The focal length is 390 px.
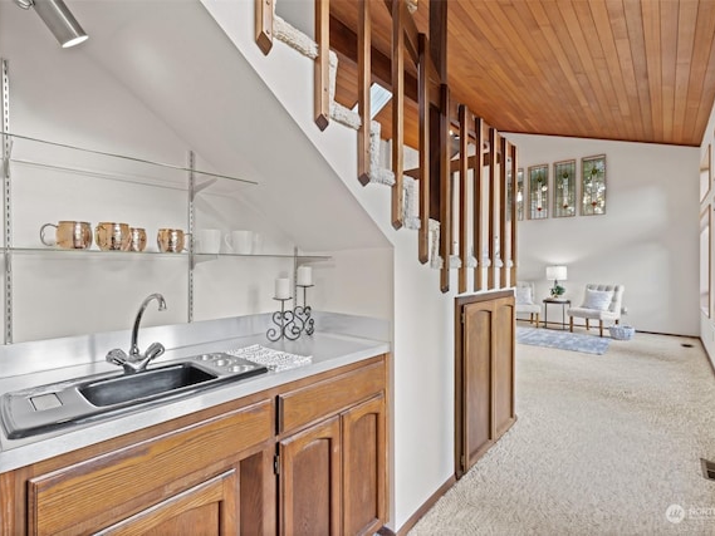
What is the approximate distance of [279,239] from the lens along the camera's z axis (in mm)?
2197

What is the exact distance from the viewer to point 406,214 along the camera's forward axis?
6.27 ft

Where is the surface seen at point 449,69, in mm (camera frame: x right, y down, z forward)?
(972, -2105, 4139)

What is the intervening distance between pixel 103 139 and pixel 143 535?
1.43m

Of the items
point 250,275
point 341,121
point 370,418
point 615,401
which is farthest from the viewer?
point 615,401

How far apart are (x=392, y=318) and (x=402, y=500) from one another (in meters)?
0.90

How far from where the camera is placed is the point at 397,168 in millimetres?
1800

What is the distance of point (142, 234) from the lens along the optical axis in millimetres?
1543

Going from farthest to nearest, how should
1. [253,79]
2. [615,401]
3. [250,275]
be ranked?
[615,401] > [250,275] > [253,79]

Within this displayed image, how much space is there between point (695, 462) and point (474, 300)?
181 cm

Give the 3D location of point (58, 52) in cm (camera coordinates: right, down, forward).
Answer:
(-113, -82, 147)

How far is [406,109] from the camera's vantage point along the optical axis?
14.7ft

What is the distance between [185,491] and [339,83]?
3.60 m

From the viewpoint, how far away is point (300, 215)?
6.24 feet

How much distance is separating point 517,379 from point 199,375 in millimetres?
3842

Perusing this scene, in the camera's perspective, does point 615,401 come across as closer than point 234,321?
No

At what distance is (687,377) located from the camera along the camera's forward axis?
440cm

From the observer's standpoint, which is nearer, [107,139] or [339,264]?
[107,139]

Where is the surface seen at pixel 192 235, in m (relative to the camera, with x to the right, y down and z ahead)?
(-0.77, -0.15, 1.83)

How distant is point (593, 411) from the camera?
11.3 ft

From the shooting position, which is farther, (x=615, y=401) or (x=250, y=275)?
(x=615, y=401)

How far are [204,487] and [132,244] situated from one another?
0.92 m

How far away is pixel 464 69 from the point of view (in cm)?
413
